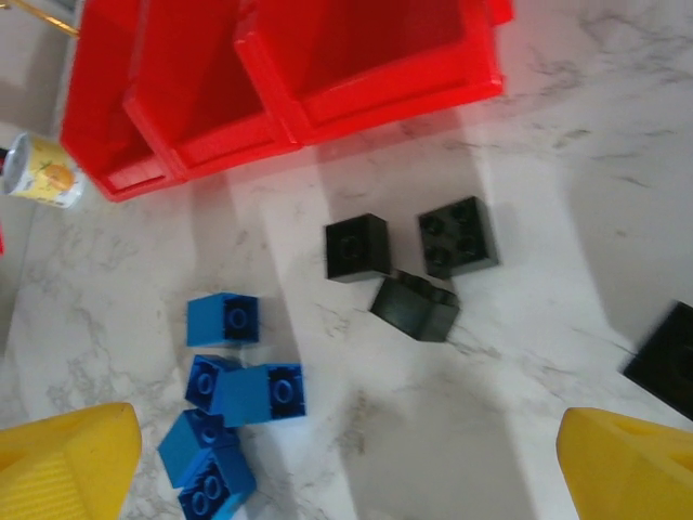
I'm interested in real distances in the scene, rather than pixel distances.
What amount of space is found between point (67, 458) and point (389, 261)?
0.180 meters

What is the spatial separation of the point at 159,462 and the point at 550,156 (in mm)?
346

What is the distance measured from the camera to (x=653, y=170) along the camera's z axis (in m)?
0.175

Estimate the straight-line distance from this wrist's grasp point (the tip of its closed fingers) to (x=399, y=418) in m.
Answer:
0.139

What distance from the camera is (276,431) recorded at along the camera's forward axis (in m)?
0.269

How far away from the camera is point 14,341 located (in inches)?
22.03

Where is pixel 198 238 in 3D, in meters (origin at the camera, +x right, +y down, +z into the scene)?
(-0.123, -0.021, 0.355)

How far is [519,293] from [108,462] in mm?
173

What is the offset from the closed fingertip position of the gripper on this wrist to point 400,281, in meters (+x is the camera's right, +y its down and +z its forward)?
(0.025, -0.028, 0.112)

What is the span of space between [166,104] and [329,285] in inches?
7.18

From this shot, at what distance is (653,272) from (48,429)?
20.1 centimetres

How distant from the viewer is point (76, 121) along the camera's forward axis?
37.1cm

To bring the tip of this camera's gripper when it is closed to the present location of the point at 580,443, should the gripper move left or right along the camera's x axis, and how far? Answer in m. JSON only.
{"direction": "right", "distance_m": 0.047}

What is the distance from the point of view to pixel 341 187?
273 millimetres

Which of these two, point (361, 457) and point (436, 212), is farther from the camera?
point (361, 457)

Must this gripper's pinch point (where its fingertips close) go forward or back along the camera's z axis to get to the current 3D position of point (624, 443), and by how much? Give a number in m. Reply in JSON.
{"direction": "back", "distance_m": 0.020}

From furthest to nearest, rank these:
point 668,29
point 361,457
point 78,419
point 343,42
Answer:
1. point 343,42
2. point 361,457
3. point 668,29
4. point 78,419

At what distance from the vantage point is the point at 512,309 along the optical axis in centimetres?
19.8

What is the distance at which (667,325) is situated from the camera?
5.70 inches

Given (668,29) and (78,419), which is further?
(668,29)

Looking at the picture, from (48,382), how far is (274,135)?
42.2 cm

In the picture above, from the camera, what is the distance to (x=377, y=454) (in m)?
0.226

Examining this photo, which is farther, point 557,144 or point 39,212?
point 39,212

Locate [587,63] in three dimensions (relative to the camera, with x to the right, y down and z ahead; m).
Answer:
(0.113, -0.093, 0.197)

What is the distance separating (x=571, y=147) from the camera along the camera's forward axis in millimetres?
195

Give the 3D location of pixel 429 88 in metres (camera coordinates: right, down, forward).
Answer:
(0.040, -0.085, 0.205)

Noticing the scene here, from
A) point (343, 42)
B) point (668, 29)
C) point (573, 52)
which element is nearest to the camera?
point (668, 29)
